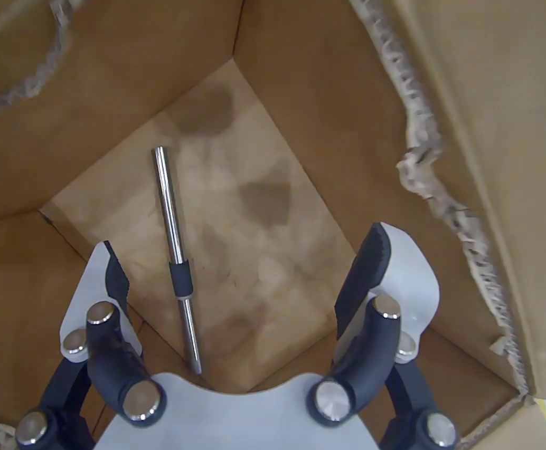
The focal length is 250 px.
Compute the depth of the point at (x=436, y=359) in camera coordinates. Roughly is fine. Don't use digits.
Twenty-one centimetres
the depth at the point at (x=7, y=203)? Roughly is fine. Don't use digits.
Fifteen centimetres
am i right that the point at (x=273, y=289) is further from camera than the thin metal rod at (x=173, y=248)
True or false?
True
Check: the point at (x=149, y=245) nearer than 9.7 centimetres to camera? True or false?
False
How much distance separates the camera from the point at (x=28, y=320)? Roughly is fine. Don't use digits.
Thirteen centimetres
